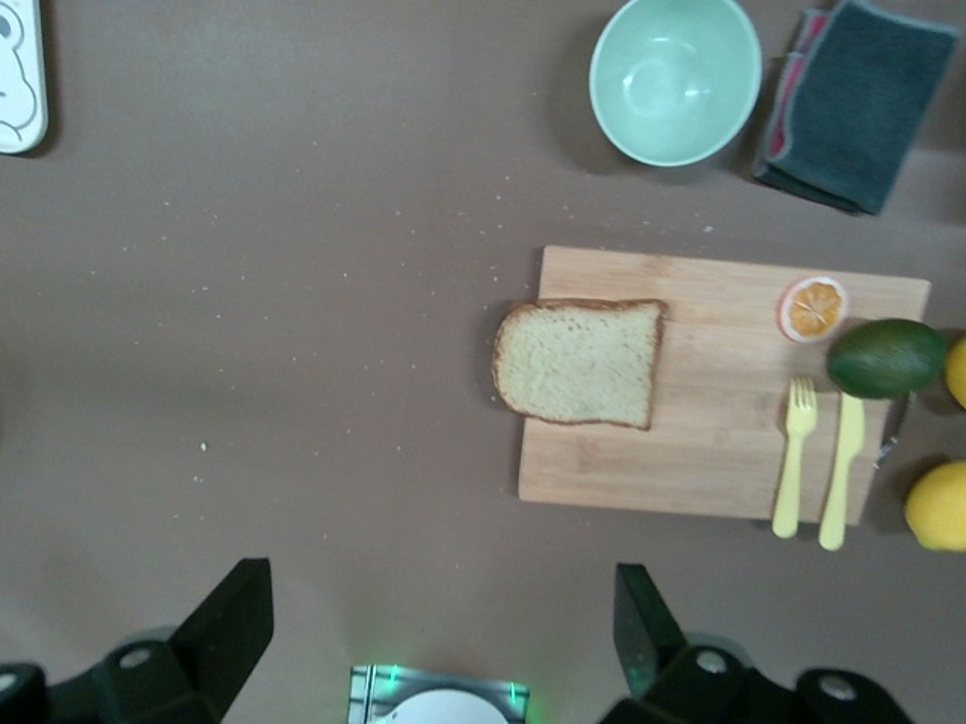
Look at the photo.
### Moving sideways at a steady speed, the cutting board at pixel 710,453 would exit the picture quickest by heading which way, right or left?
Options: left | right
right

### Does the cutting board at pixel 710,453 lie within pixel columns width / 2 to width?
Options: no | yes
yes

